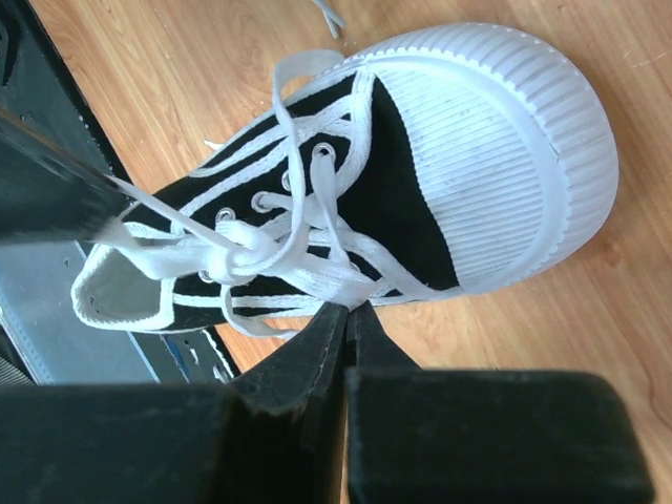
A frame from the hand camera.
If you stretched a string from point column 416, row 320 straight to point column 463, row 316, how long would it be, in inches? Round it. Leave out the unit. 1
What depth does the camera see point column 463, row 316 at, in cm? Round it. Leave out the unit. 19
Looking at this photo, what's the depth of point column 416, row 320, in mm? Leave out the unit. 212
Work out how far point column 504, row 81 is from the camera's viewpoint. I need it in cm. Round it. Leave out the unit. 12
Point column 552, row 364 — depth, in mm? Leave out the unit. 174
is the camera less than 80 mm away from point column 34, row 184 no
